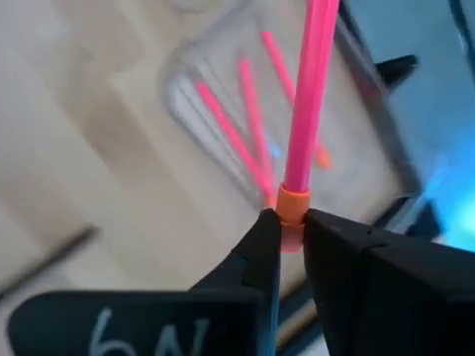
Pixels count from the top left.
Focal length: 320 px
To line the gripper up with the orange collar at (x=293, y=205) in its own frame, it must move 1.3 centimetres up.
